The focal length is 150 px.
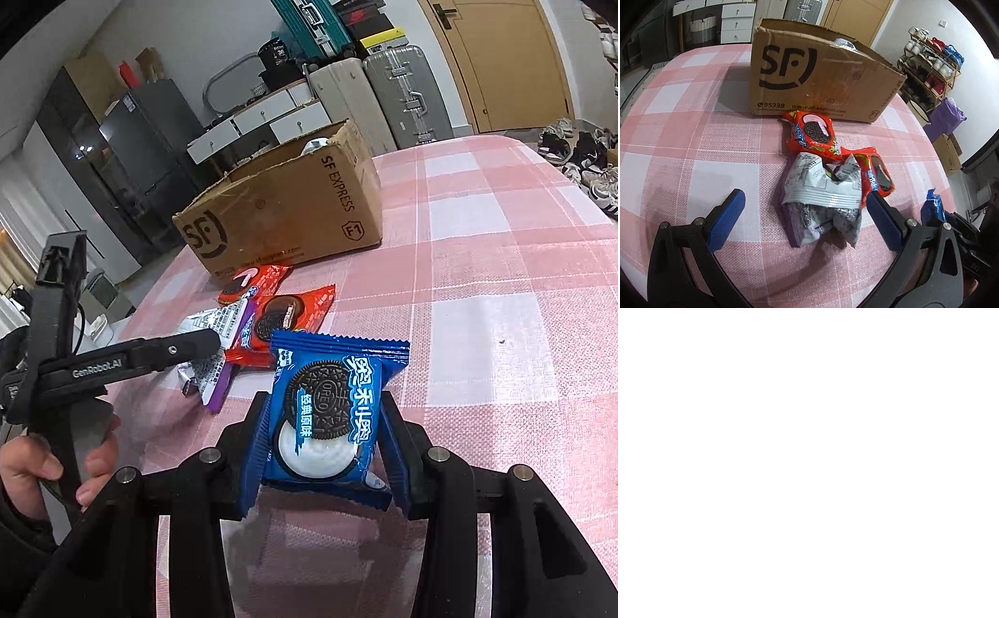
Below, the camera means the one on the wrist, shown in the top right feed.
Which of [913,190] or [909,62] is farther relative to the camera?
[909,62]

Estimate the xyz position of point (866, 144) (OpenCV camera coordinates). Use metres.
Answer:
(0.116, -0.011, 0.260)

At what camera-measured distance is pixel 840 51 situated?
14.9 cm

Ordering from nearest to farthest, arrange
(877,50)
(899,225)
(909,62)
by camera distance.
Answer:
1. (899,225)
2. (909,62)
3. (877,50)

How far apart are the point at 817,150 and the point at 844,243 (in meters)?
0.127

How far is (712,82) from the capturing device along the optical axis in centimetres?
24.5

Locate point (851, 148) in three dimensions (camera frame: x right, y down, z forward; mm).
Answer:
(80, -2, 242)

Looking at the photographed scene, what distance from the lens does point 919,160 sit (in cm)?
29.4

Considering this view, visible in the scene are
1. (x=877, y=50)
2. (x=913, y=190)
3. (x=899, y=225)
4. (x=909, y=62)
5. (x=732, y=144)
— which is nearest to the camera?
(x=899, y=225)

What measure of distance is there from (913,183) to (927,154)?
16.6 centimetres

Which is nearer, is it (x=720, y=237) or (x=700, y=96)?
(x=720, y=237)

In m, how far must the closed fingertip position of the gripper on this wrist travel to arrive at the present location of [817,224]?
0.042

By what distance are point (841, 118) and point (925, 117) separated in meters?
1.580

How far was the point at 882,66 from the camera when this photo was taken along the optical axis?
17.2 centimetres

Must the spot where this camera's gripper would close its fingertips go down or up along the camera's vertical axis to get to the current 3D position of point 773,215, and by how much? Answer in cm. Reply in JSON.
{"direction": "down", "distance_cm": 4.1}

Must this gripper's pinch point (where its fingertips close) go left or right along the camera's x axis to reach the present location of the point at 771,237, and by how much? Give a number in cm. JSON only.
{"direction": "left", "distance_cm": 3.8}

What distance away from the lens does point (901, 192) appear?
8.73 inches

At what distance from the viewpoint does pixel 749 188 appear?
163 millimetres

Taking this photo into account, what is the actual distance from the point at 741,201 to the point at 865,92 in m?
0.232

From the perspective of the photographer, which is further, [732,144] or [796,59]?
[732,144]

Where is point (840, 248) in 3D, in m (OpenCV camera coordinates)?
(0.044, 0.123, 0.149)

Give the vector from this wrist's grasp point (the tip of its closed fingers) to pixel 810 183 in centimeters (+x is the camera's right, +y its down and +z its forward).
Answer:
(0.5, -0.3, 0.3)

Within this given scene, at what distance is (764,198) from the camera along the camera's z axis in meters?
0.162

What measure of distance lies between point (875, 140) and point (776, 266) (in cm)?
27.4

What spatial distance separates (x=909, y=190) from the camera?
22.9 centimetres

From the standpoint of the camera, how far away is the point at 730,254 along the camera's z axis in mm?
112

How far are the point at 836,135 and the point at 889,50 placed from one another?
3.101 metres
